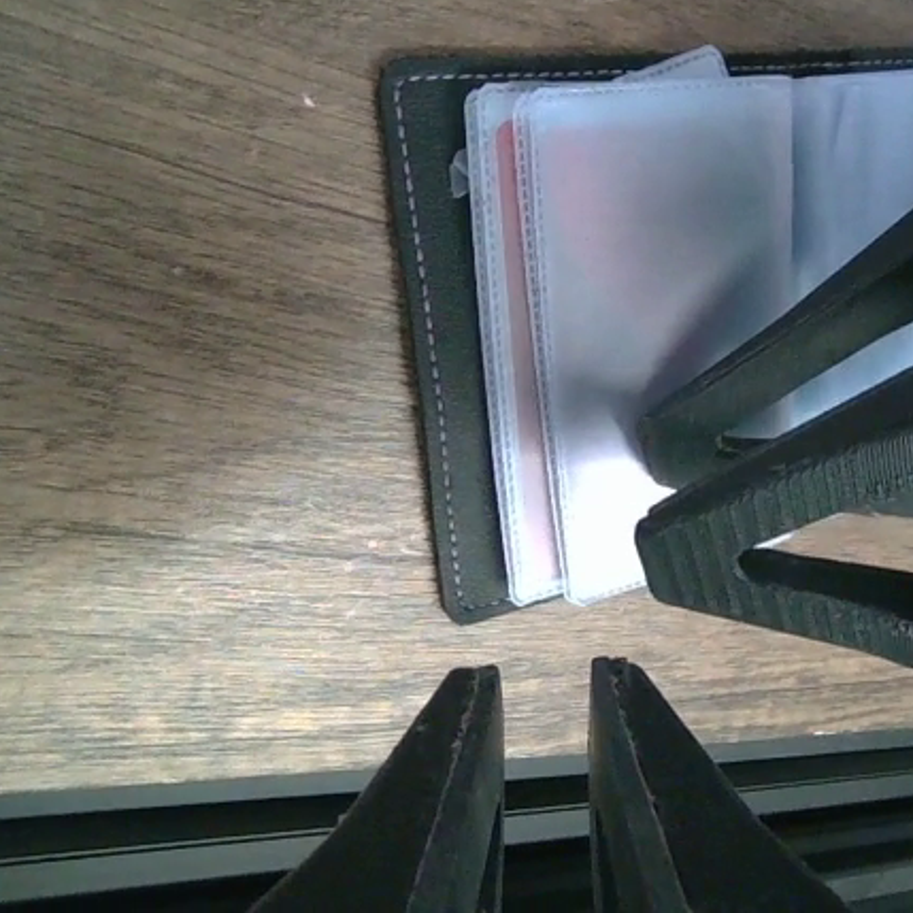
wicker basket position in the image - No wicker basket visible.
